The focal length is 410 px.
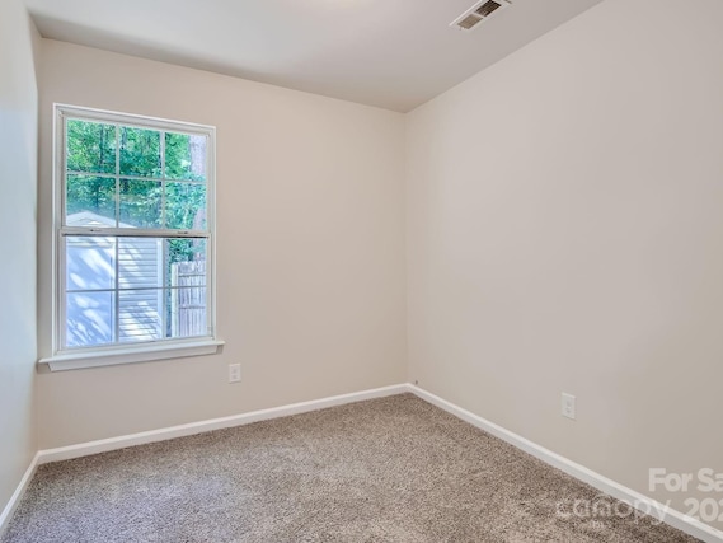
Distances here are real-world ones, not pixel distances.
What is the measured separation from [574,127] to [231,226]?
7.18 ft

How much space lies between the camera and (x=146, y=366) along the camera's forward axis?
2.62 meters

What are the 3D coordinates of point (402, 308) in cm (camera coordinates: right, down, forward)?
(36, 32, 353)

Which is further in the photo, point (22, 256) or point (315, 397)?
point (315, 397)

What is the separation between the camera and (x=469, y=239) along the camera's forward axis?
2.85 meters

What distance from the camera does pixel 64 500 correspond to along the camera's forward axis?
6.56ft

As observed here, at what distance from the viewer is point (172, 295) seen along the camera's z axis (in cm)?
275

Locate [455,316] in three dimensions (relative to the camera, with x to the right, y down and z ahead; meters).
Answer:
(0.70, 0.33, 3.00)

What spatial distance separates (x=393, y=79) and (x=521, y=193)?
1.22 meters

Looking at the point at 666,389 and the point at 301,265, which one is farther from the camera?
the point at 301,265

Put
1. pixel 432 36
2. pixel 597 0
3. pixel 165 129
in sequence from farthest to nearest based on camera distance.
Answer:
1. pixel 165 129
2. pixel 432 36
3. pixel 597 0

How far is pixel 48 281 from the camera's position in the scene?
2.36 meters

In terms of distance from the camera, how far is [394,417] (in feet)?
9.71

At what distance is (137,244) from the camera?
8.73 feet

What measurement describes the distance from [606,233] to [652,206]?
0.76 ft

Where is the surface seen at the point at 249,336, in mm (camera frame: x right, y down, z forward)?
(-788, 459, 2918)

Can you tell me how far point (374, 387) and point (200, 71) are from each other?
2.65 m

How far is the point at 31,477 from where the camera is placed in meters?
2.18

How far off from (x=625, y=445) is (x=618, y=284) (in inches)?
30.2

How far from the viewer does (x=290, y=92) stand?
9.93 feet

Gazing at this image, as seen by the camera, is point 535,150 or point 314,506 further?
point 535,150

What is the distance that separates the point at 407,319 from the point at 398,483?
161 centimetres

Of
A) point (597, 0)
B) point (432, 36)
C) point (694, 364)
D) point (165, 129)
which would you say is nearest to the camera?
point (694, 364)
